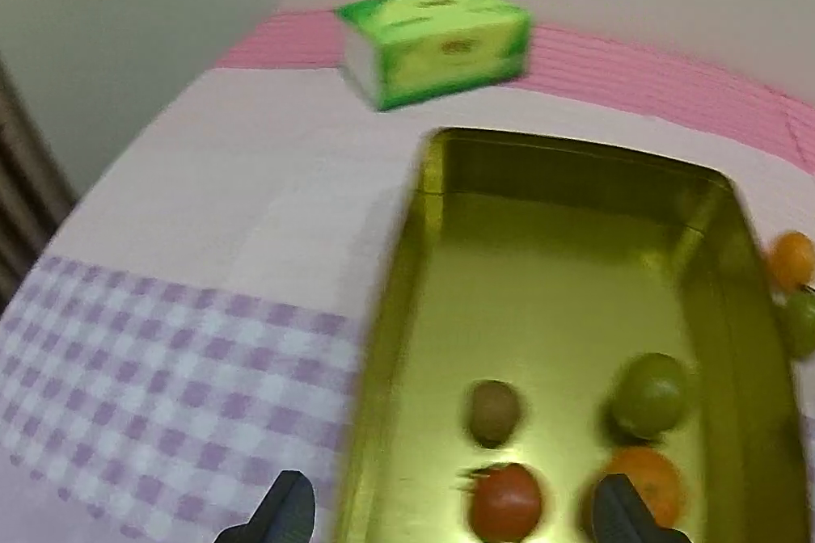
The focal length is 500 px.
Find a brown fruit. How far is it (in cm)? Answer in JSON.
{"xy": [504, 513], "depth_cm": 17.0}
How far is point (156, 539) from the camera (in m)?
0.181
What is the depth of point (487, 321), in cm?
24.0
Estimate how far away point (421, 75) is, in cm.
32.3
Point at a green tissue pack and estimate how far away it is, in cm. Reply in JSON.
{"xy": [428, 43], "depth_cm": 30.3}
